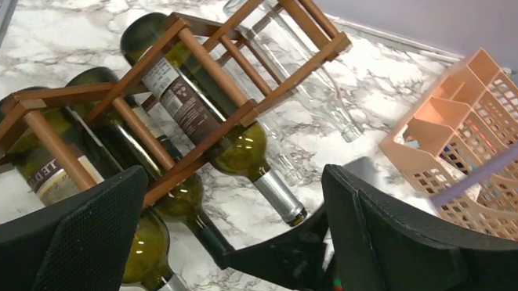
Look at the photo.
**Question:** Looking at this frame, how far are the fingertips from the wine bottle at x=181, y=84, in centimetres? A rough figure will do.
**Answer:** The wine bottle at x=181, y=84 lies roughly 24 cm from the fingertips.

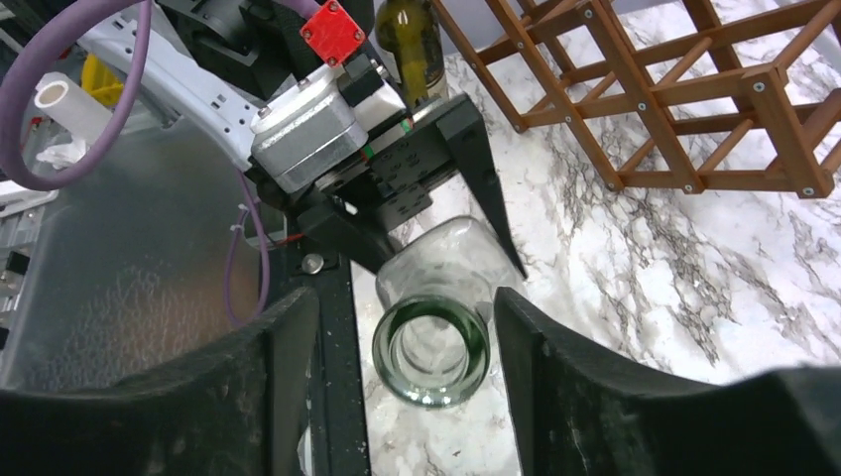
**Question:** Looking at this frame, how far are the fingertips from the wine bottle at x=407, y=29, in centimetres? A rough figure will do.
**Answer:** The wine bottle at x=407, y=29 lies roughly 41 cm from the fingertips.

